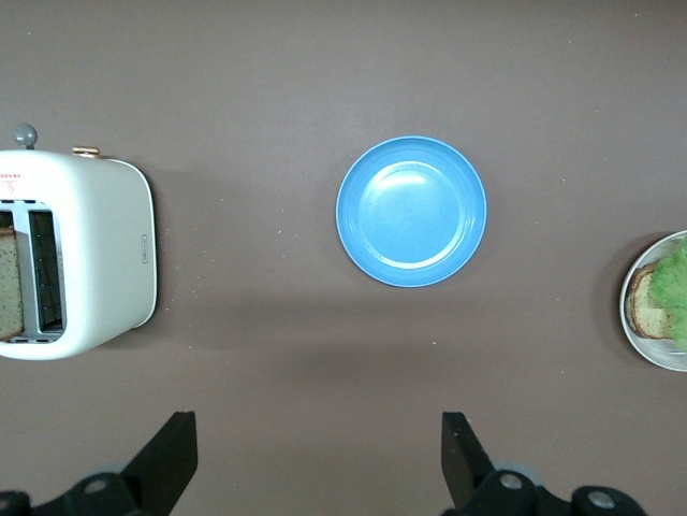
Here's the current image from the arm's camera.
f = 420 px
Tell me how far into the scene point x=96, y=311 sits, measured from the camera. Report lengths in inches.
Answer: 17.6 inches
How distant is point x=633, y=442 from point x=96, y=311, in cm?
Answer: 74.6 centimetres
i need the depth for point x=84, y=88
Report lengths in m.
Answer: 0.555 metres
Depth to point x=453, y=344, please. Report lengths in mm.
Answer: 595 millimetres
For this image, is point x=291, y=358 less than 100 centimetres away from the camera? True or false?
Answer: true
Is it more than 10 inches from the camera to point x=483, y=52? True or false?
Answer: true
